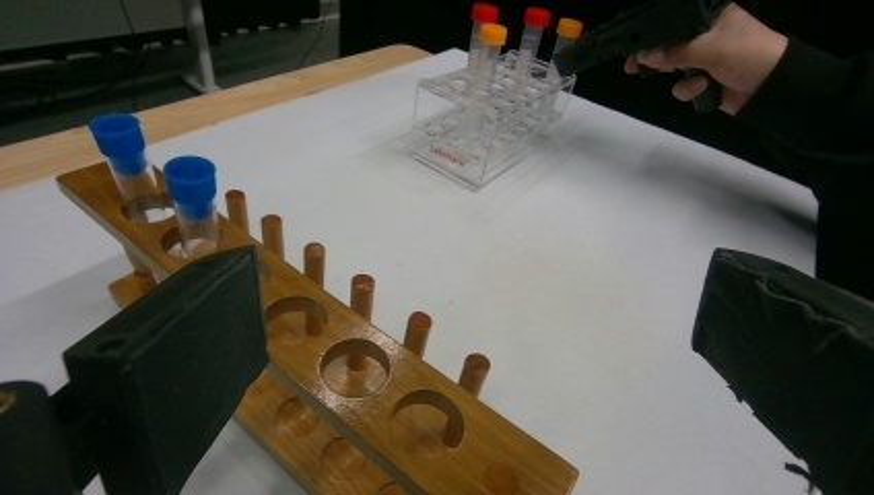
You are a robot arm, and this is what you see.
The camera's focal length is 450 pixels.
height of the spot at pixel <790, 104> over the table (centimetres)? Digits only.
10.9

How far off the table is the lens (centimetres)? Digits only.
21.6

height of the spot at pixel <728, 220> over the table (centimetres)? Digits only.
0.0

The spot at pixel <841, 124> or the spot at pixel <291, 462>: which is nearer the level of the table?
spot at pixel <291, 462>

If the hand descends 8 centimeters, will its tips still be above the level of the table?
Yes

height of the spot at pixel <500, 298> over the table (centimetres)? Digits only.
0.0

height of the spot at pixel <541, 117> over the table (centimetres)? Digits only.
3.0

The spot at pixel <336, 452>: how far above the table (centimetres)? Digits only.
1.5

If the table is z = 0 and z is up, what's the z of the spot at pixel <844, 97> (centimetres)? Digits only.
12.3

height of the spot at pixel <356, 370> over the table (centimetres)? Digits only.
1.7

